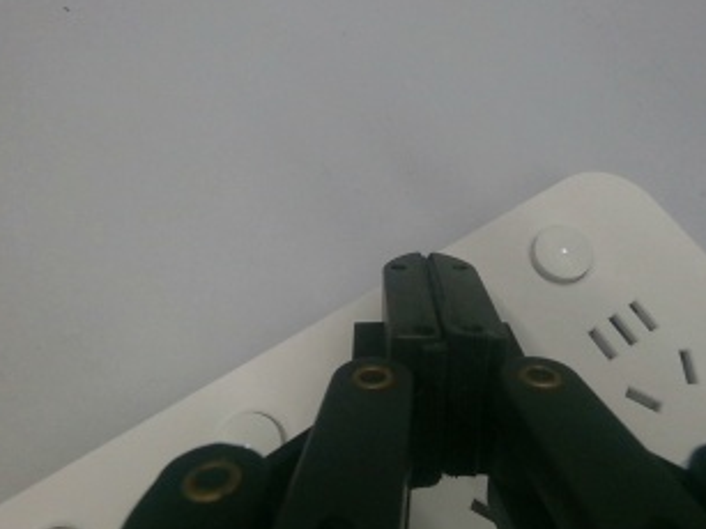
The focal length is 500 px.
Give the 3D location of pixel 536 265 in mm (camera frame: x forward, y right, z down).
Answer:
(118, 44, 0)

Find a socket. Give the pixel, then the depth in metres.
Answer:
(645,359), 0.109 metres

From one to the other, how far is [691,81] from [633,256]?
4.29 inches

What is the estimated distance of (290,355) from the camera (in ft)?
0.37

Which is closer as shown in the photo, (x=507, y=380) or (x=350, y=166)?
(x=507, y=380)

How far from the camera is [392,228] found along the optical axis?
159mm

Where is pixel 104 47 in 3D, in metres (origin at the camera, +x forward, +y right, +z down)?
(0.191, -0.094, -0.082)

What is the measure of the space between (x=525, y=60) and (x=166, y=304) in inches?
6.07

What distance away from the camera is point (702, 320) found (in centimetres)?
11.2

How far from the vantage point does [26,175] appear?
16.9 centimetres

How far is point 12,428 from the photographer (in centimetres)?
13.7

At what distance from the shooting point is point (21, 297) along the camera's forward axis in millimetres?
152

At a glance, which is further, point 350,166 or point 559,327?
point 350,166

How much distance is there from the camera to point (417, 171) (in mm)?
168

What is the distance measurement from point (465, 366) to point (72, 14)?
0.691 ft

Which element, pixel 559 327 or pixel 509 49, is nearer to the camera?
pixel 559 327

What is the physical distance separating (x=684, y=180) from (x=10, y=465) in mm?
221

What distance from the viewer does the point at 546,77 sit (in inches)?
7.22
